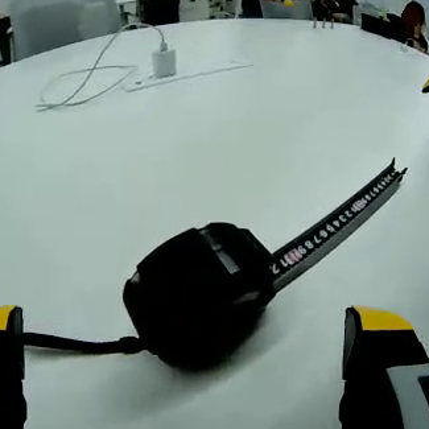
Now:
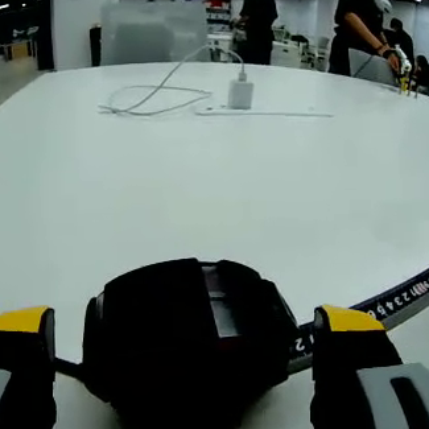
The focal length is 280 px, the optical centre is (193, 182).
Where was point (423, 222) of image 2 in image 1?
[353, 149]
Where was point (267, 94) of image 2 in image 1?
[189, 55]
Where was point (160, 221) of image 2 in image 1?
[133, 199]
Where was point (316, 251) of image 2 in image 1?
[267, 192]
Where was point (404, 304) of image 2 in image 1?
[348, 220]
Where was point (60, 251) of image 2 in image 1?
[61, 252]
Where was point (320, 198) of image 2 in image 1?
[259, 146]
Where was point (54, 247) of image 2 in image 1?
[54, 250]
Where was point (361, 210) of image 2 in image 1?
[296, 149]
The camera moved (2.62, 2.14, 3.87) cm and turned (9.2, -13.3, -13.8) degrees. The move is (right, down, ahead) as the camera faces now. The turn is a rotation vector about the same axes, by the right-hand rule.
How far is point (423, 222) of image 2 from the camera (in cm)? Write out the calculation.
In image 1: (353, 149)
Lens distortion: too large to triangulate
Depth ≈ 24.6 cm
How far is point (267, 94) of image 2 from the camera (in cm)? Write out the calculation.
In image 1: (189, 55)
Lens distortion: too large to triangulate
Depth ≈ 64.8 cm
